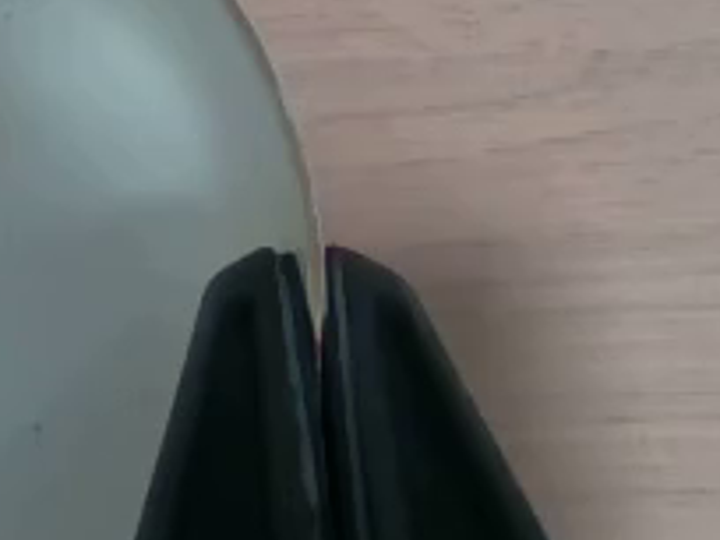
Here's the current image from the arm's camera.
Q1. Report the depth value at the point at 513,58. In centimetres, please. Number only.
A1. 17.4

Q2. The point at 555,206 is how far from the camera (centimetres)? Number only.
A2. 16.7

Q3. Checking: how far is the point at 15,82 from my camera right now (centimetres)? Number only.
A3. 14.9

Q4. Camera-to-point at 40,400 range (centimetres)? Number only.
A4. 14.8

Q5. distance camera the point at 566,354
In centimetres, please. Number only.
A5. 16.1

